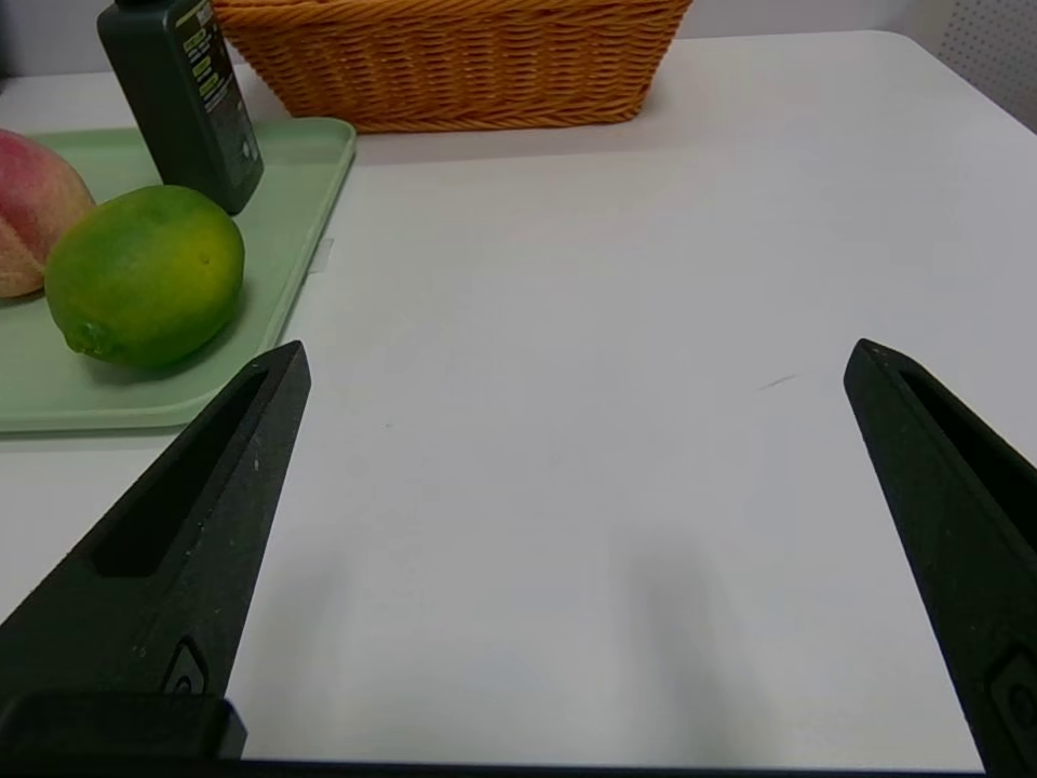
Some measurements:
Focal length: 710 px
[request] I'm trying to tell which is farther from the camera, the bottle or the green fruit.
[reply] the bottle
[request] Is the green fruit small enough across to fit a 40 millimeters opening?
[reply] no
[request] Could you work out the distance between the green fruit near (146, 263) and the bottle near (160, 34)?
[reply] about 132 millimeters
